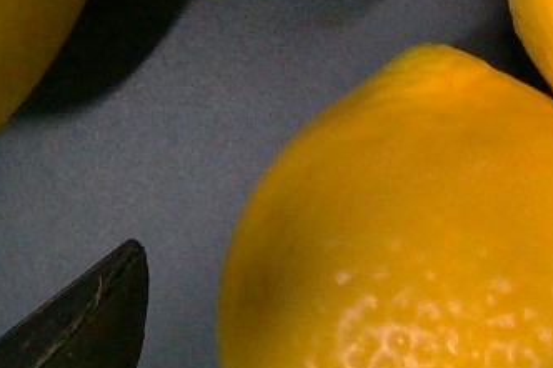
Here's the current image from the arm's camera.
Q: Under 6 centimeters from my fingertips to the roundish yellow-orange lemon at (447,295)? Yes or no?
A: yes
